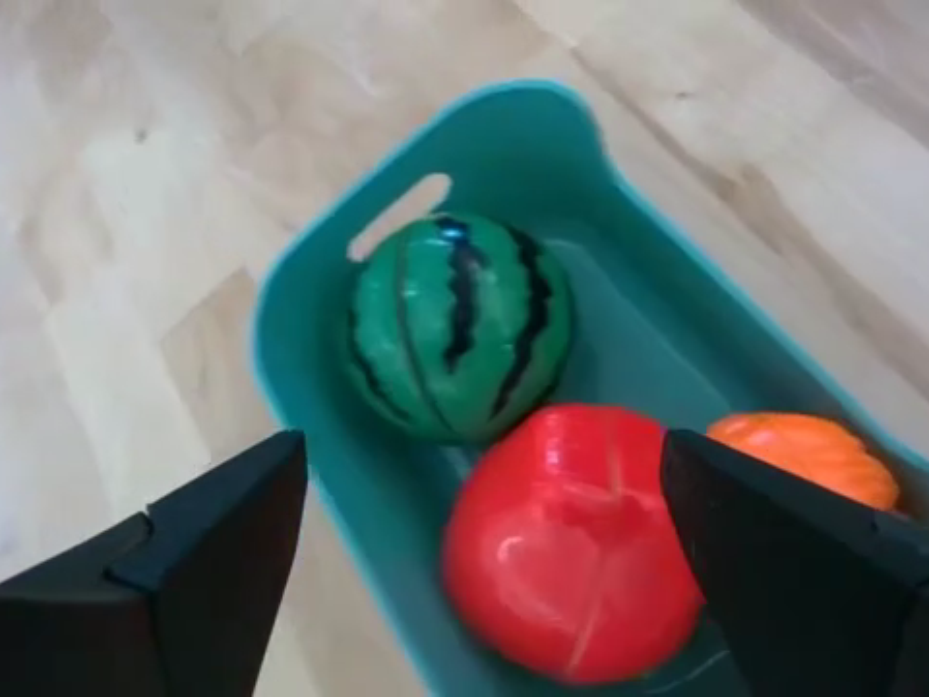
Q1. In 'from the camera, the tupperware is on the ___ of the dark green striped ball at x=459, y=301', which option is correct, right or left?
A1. Right.

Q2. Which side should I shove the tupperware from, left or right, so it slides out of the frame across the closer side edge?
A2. Left.

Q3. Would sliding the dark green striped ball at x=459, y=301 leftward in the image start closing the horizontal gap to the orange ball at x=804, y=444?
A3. No.

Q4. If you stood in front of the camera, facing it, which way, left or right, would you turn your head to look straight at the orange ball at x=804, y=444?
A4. Left.

